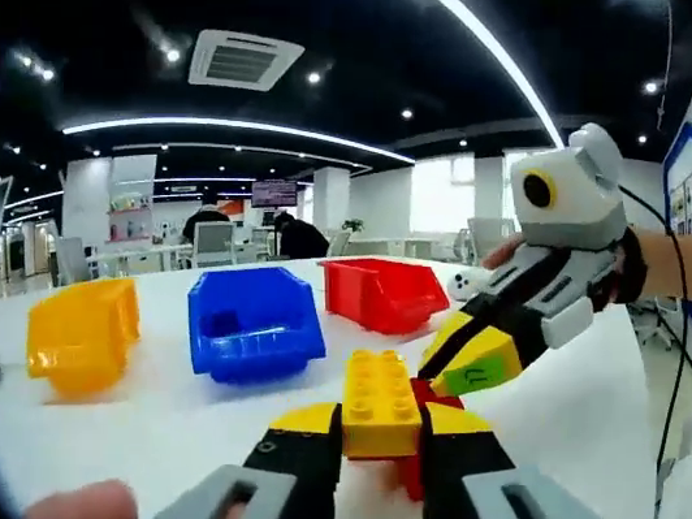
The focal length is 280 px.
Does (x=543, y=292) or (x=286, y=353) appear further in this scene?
(x=286, y=353)

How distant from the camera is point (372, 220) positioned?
230.98 inches

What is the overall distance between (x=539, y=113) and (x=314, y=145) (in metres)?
3.874

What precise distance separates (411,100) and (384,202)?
2693 millimetres

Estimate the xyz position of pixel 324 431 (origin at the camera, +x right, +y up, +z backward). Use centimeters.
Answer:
(-0.8, -5.8, -8.0)

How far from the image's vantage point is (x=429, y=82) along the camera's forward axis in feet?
8.698

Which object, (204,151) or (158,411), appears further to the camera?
(204,151)

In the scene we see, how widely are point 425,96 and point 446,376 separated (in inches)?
147.13

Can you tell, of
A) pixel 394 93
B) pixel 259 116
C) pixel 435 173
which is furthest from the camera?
pixel 435 173

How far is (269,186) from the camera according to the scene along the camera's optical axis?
3.307 m

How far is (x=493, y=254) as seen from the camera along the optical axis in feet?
0.643

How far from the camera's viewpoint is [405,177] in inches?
211.03

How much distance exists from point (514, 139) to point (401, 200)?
2.565 meters

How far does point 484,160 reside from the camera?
4.254 m

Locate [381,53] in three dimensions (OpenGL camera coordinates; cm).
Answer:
(30.2, 208.5, -218.8)

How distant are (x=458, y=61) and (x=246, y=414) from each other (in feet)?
10.383

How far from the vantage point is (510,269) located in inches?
6.61

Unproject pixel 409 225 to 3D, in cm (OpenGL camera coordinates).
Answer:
(123.5, 67.4, -530.3)

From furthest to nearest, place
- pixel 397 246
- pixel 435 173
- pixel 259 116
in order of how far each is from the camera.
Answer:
pixel 435 173 > pixel 397 246 > pixel 259 116

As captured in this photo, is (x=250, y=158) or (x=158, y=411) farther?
(x=250, y=158)

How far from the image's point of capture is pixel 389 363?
0.132m

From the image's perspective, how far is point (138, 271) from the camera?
241.5 cm

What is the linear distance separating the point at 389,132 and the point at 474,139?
1.450 metres
